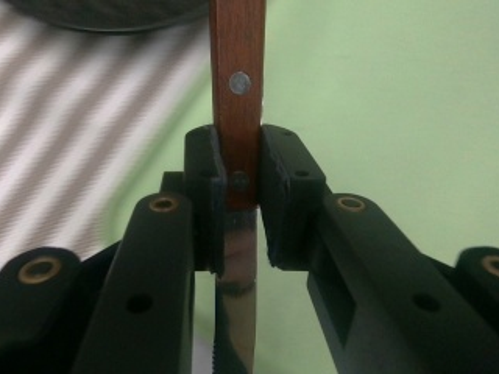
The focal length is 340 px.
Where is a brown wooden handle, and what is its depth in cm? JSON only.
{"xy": [228, 39], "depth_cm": 8.8}
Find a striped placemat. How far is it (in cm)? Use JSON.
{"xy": [30, 105], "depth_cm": 19.3}
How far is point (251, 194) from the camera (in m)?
0.102
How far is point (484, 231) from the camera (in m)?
0.198
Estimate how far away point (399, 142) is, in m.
0.197
